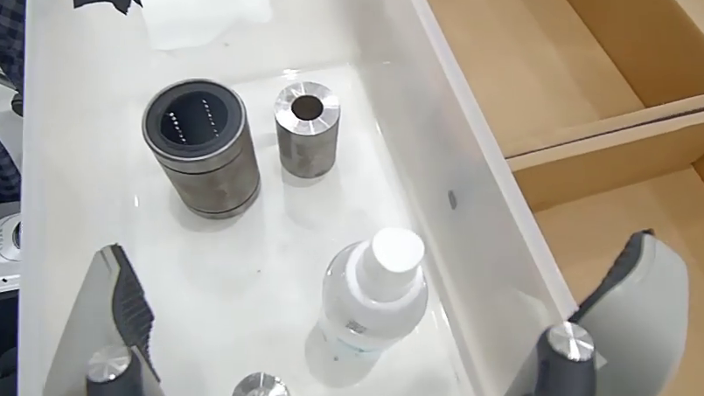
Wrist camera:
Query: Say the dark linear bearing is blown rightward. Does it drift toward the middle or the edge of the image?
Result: The middle
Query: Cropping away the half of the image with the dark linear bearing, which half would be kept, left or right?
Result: Right
